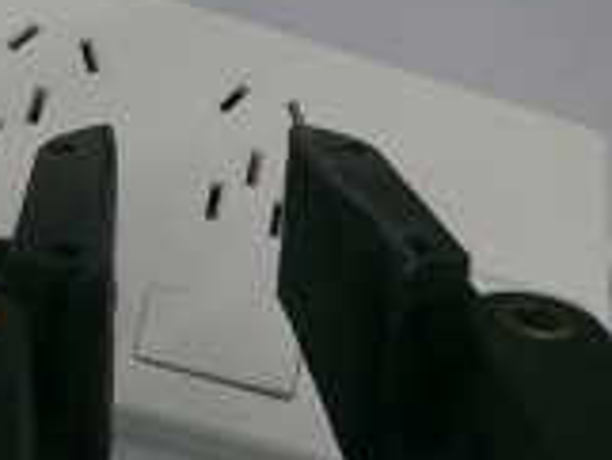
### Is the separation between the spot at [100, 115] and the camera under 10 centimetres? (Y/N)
N

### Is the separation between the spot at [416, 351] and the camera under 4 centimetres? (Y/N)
N

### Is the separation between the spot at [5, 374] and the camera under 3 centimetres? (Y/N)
N

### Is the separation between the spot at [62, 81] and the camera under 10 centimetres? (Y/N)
N

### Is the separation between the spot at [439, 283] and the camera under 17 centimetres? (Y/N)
Y

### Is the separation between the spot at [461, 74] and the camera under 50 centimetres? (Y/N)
Y

